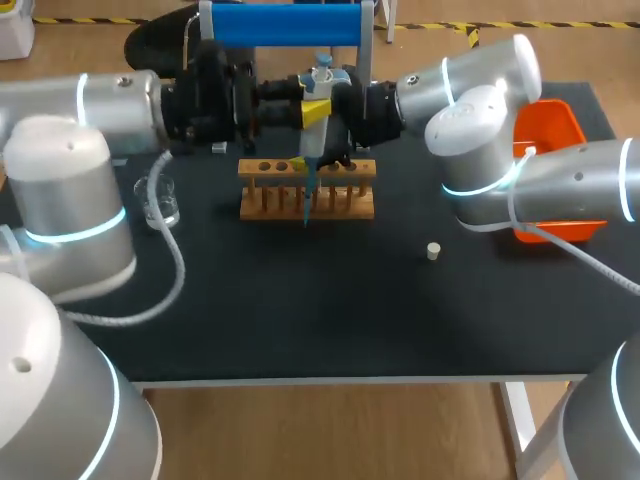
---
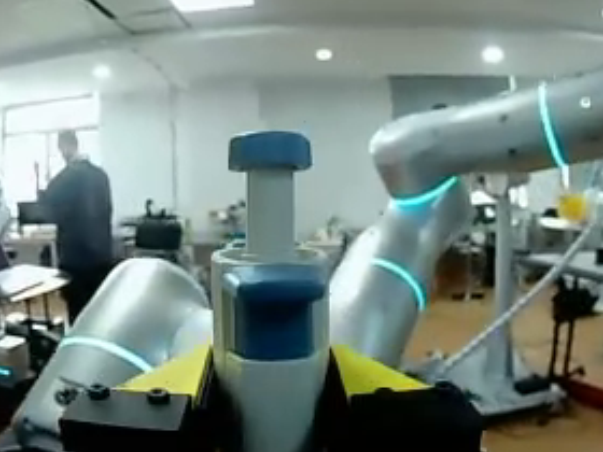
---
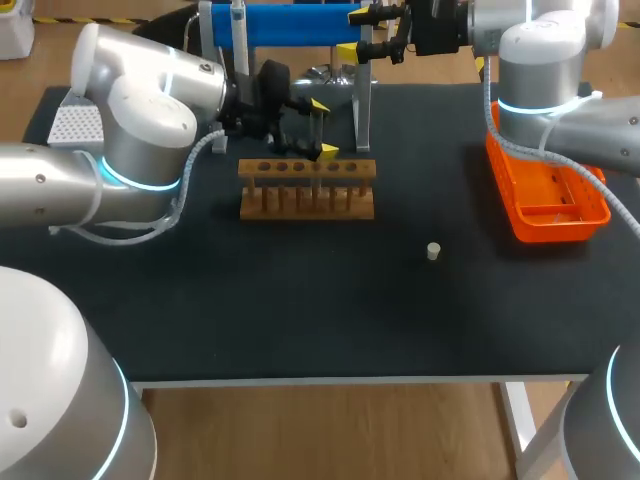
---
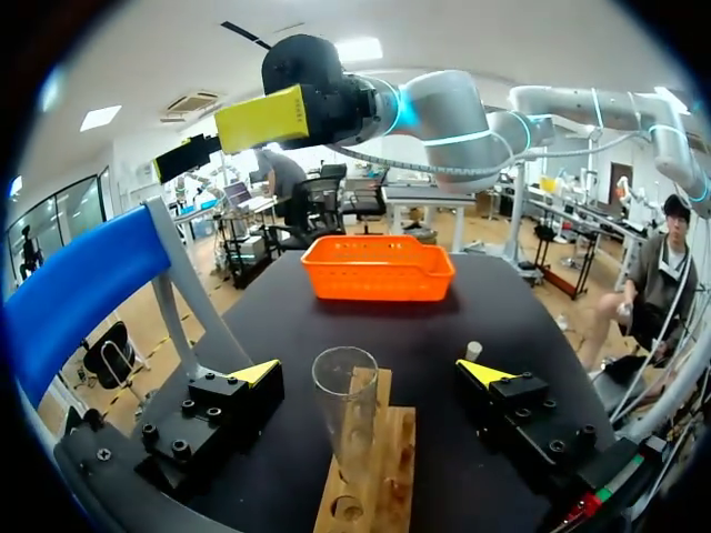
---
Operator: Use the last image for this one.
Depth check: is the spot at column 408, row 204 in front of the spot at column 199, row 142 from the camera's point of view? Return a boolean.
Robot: False
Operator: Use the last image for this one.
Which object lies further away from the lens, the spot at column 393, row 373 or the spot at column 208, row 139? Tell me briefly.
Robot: I think the spot at column 393, row 373.
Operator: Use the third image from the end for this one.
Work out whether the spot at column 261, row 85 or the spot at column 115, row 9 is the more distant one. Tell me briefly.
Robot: Farther: the spot at column 261, row 85
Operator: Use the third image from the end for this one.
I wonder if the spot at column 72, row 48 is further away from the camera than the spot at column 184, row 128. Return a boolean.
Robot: False
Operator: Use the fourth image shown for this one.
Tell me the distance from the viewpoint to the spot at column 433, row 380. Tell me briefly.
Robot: Maybe 0.29 metres.
